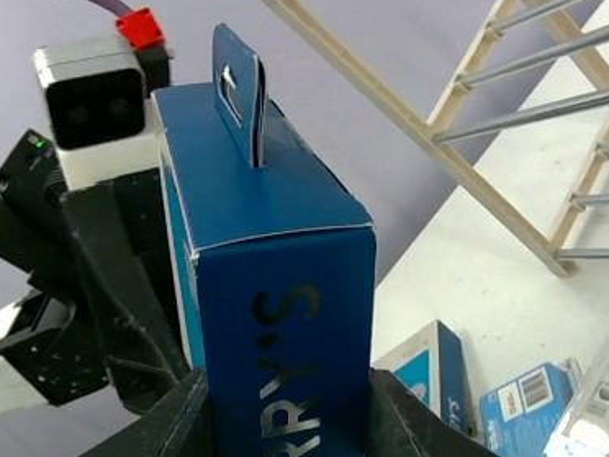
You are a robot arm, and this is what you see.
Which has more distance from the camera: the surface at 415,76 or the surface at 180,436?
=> surface at 415,76
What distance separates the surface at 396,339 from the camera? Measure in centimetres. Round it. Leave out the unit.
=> 72
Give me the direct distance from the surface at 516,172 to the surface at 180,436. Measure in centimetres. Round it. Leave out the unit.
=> 70
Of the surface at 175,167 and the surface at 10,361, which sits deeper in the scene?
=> surface at 10,361
